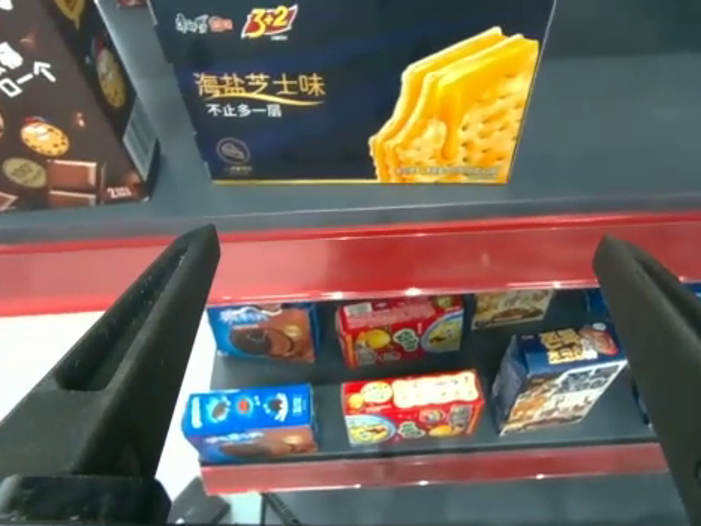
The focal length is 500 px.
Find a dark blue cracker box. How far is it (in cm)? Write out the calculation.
Pixel: (304, 72)
Edges: (181, 91), (530, 91)
Size in pixels = 530 - 181 = 349 px
Actual size ≈ 14.8 cm
Distance = focal length · actual size / size in pixels = 500 · 14.8 / 349 = 21.2 cm
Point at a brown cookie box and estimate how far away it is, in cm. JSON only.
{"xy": [12, 102], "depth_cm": 19.7}
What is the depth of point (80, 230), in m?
0.239
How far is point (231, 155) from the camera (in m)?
0.238
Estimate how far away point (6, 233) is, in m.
0.239
